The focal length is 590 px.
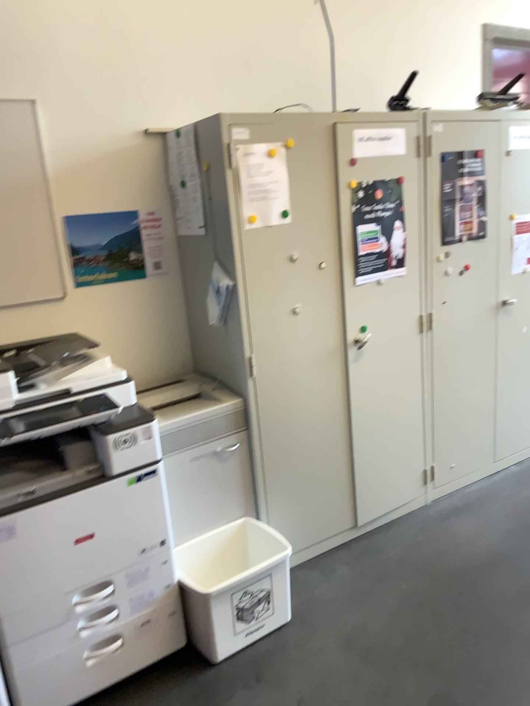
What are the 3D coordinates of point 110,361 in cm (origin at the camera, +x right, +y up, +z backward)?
(-66, -7, -251)

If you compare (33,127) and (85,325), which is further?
(85,325)

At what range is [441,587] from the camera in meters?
2.38

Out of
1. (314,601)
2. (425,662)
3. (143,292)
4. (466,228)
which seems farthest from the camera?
(466,228)

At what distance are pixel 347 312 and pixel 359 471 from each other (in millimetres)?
764

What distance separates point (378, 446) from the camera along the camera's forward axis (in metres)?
2.79

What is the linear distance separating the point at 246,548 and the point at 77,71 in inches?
78.6

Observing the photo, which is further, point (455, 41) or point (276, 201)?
point (455, 41)

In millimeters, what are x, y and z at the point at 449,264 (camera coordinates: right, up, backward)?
(917, 397, -2887)

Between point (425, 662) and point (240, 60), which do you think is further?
point (240, 60)

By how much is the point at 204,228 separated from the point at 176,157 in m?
0.30

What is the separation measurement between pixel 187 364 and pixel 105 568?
1.04 metres

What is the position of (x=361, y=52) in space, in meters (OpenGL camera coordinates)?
(0.51, 1.51, -3.03)

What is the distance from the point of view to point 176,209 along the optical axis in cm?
241

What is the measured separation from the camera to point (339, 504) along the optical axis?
2.71m

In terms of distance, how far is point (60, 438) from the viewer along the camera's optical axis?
6.19 feet

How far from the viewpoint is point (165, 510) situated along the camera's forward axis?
2.18m

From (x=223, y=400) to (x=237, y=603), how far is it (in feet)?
2.50

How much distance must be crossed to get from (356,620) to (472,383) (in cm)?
143

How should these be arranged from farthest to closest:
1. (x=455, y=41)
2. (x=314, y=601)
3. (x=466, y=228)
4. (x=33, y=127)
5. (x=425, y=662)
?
(x=455, y=41) > (x=466, y=228) > (x=314, y=601) > (x=33, y=127) > (x=425, y=662)

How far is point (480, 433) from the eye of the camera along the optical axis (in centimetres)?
320

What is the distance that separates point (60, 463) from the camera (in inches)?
73.7

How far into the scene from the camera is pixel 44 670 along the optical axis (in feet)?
6.01
